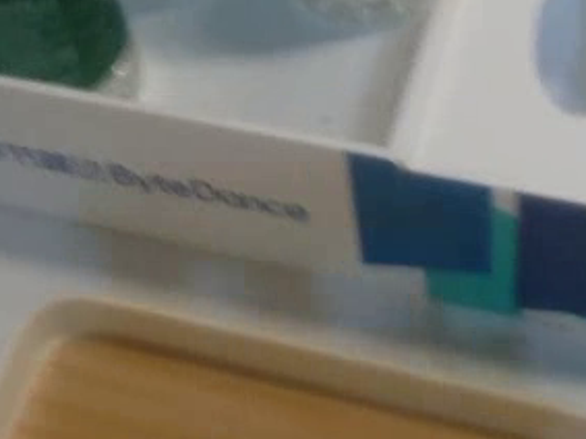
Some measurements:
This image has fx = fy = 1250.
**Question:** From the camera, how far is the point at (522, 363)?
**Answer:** 43.9 cm

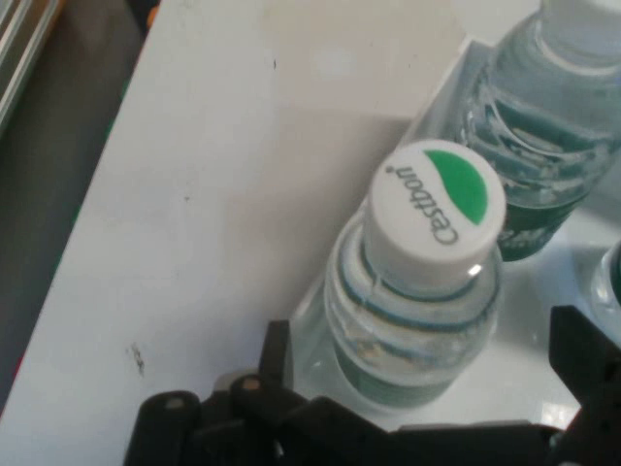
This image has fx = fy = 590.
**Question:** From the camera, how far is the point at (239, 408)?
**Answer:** 12.5 cm

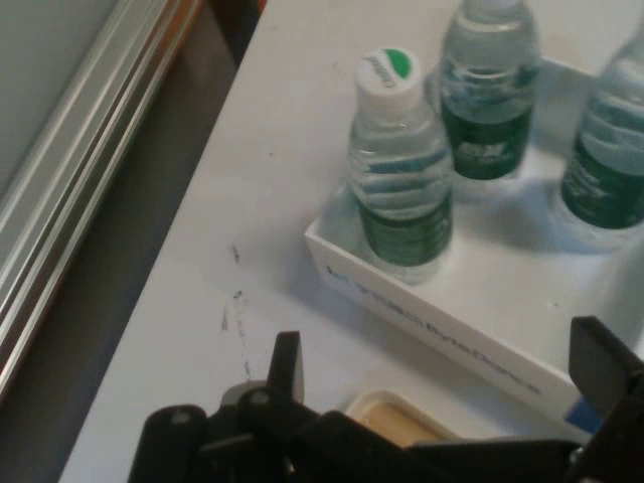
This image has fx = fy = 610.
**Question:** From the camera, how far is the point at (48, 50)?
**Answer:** 65.1 cm

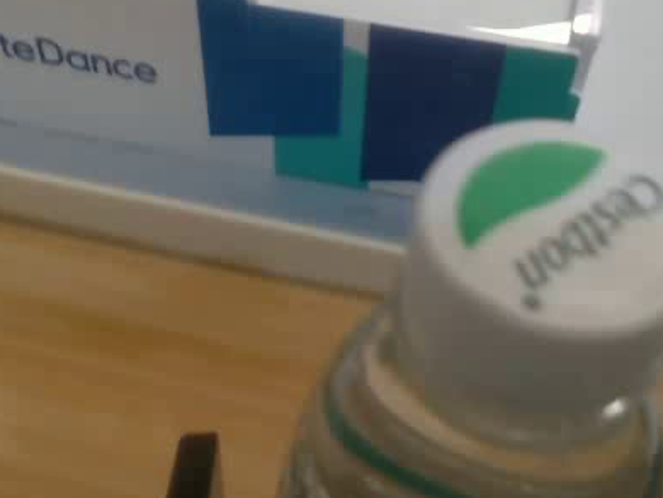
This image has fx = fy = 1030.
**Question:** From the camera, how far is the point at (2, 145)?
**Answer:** 38.1 cm

